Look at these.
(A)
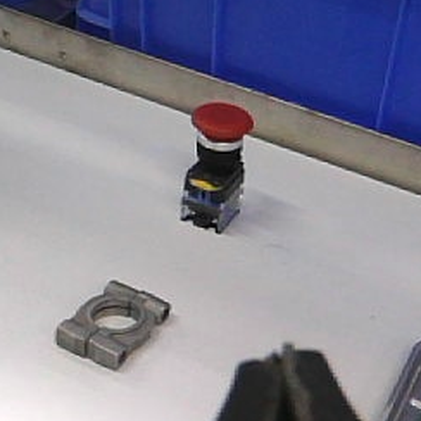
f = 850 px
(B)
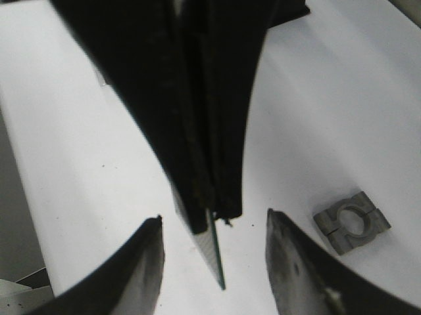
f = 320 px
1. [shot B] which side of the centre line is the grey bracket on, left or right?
right
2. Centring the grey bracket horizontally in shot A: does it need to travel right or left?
right
